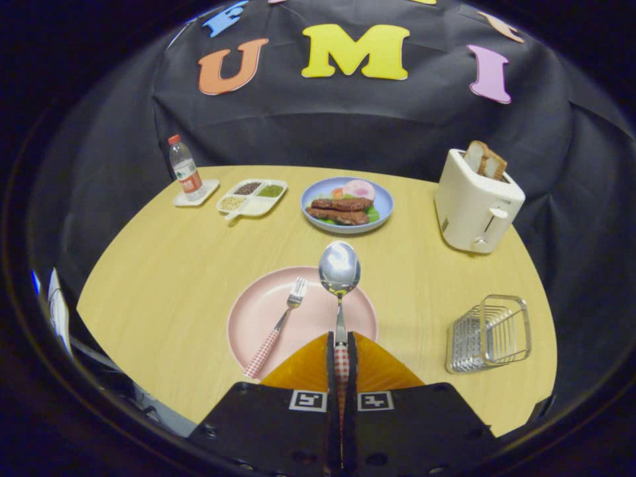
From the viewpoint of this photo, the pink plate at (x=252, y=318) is 0.28 m away.
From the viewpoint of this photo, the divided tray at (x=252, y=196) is 0.50 m away.
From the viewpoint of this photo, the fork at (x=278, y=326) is 0.27 m away.
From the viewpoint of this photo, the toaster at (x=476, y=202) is 0.28 m away.
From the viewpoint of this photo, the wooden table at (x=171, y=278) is 0.35 m away.
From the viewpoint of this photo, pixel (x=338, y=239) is 0.41 m away.
